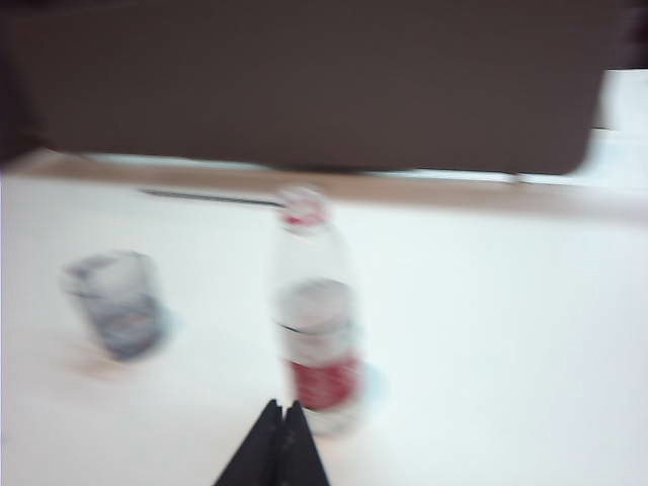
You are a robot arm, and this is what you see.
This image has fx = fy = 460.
* **the bottle at (314, 314) depth:** 0.34 m
* **the surface at (397, 159) depth:** 0.82 m
* **the surface at (273, 59) depth:** 0.80 m
